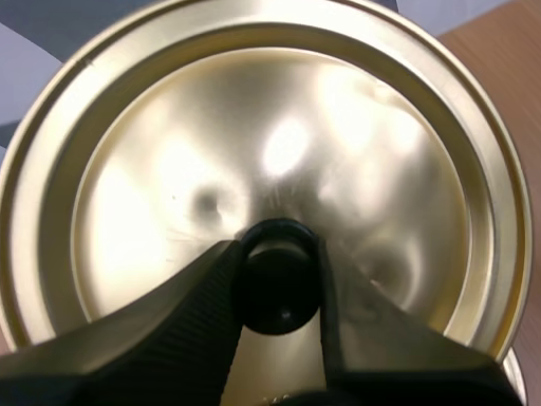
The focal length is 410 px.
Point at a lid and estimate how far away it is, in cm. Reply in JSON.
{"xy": [237, 105], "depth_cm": 15.3}
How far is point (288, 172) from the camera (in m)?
0.15
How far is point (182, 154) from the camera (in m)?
0.15
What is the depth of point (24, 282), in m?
0.14
